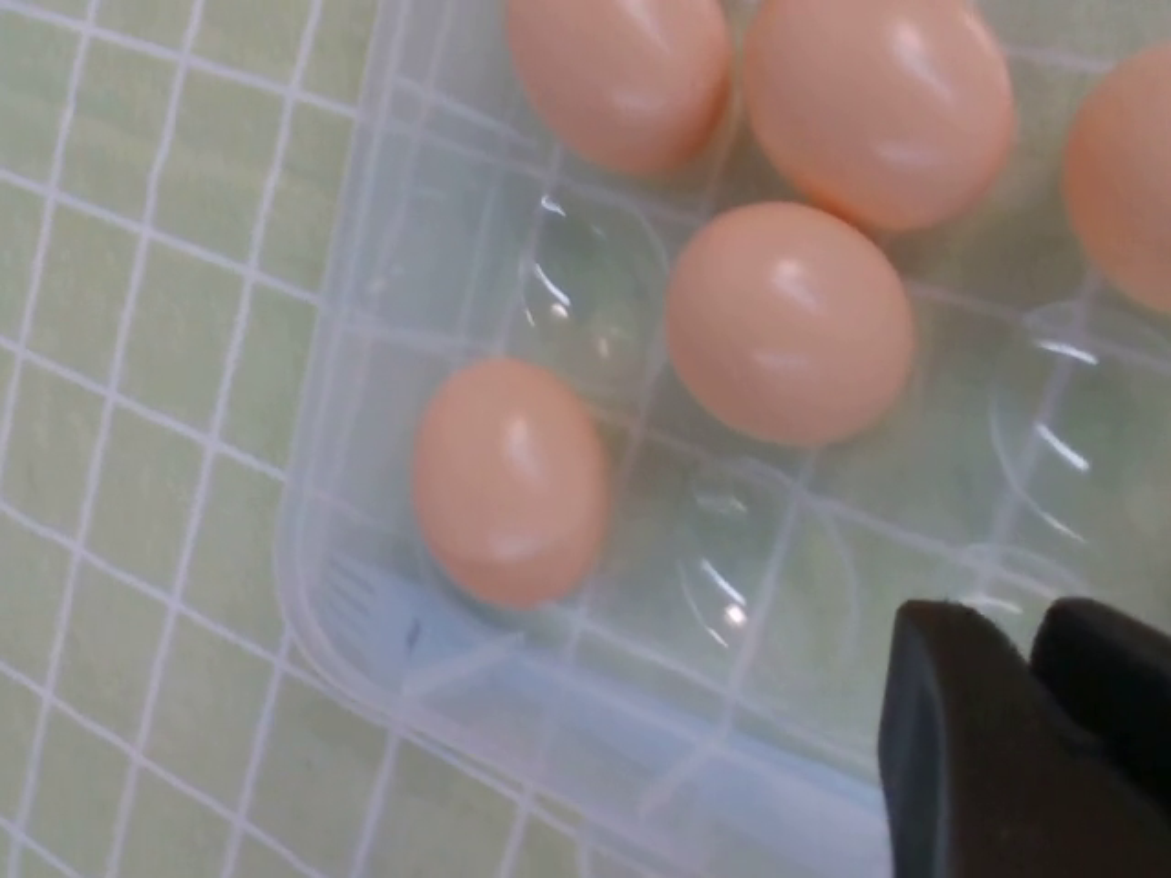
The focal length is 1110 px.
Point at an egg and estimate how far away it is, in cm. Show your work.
Position in the image: (509, 478)
Opposite edges: (511, 359), (511, 606)
Apparent span = 606 - 359 = 247 px
Real span: about 5.2 cm
Distance from the camera = focal length * real span / apparent span = 1110 * 5.2 / 247 = 23.4 cm
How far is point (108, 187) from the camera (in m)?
0.315
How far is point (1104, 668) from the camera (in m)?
0.102
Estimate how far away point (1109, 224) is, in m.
0.177
